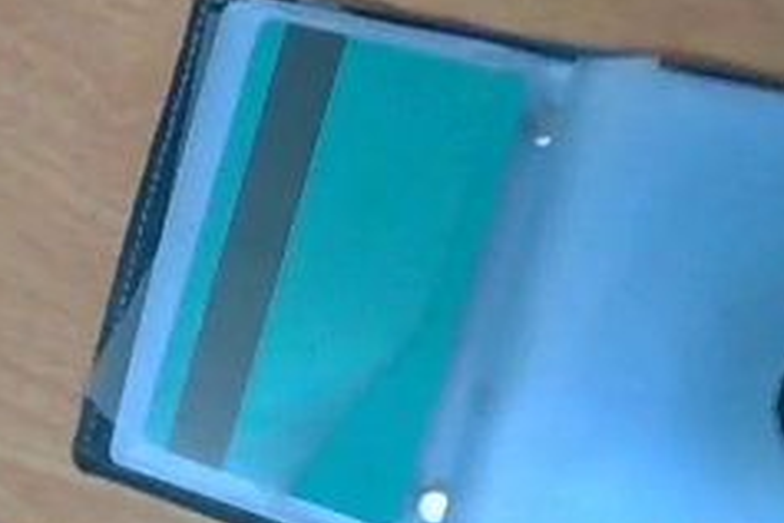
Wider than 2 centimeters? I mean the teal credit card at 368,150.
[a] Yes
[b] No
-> [a] Yes
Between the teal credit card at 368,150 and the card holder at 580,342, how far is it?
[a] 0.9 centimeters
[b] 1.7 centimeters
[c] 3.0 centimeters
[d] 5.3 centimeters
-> [d] 5.3 centimeters
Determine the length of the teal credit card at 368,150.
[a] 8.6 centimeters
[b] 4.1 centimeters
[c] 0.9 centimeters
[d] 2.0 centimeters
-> [a] 8.6 centimeters
